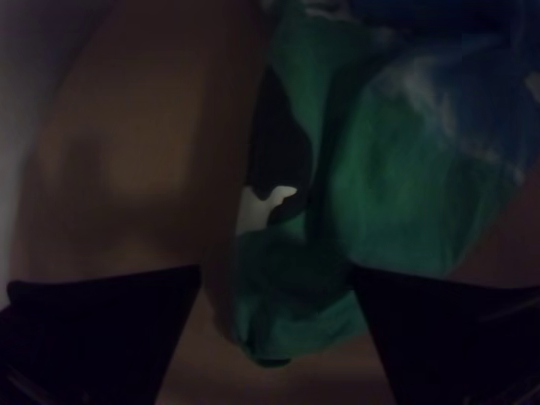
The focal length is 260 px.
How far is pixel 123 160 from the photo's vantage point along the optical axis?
0.737ft

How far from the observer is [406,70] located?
117 mm

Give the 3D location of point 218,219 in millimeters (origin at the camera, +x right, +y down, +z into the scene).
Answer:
(-39, 13, 194)

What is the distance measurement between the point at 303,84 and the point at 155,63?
200 millimetres

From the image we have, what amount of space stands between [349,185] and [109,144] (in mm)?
245

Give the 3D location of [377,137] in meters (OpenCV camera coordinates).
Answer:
(0.053, -0.033, 0.118)

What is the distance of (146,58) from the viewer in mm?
239

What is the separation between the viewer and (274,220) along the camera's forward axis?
0.403ft

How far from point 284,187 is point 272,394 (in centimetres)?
16.8

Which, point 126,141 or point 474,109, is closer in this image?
point 474,109

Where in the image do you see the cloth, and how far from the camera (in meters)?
(302,307), 0.122 meters

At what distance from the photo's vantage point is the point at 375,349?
15.6cm

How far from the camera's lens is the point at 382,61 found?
0.408 ft

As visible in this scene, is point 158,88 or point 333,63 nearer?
point 333,63

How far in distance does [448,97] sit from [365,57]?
0.059m

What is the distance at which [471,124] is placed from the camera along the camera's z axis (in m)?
0.132

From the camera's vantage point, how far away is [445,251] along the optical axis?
0.130 m

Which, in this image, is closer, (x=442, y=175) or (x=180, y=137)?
(x=442, y=175)
